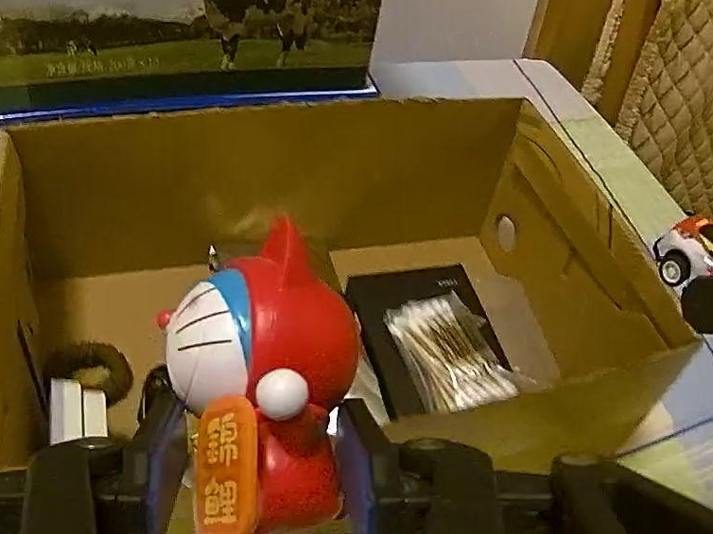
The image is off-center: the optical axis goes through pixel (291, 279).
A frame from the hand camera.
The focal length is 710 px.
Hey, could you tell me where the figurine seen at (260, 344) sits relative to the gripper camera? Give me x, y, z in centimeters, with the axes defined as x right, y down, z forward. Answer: (-0.1, 2.1, 14.2)
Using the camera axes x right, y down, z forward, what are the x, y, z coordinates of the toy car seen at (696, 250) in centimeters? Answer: (14.5, 0.3, 20.6)
